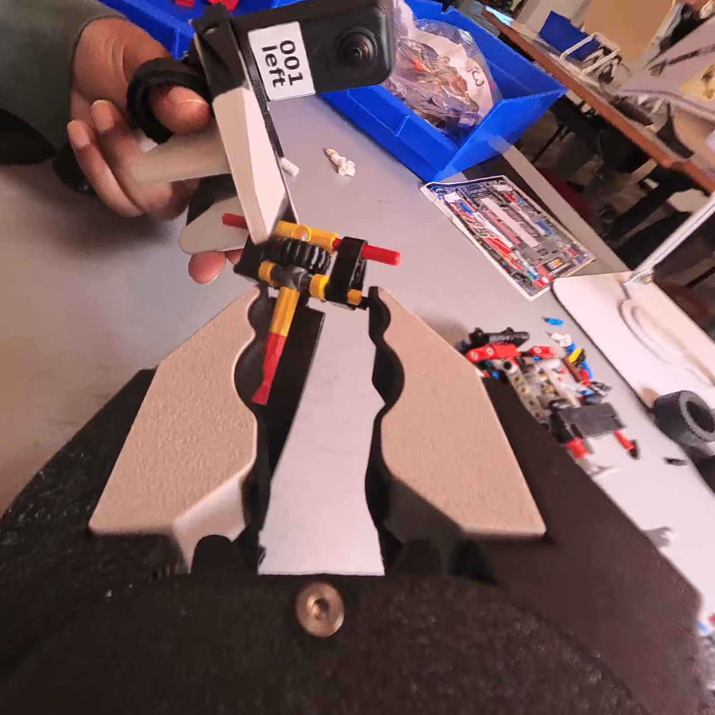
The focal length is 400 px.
How far does the point at (693, 67) lie from the point of view of this shot? In millimeters, please.

387 mm

What distance is there between the point at (661, 256) and the point at (41, 95)? In millimeters, please.

570 mm

What's the range from the camera to the point at (668, 160)? In millimeters, please.

1384 mm

Looking at this photo, what's the depth of the point at (183, 185)? In millimeters, please.

198 mm

Is the point at (520, 480) nearer than 100 mm to the camera or not? Reply YES or NO.

YES

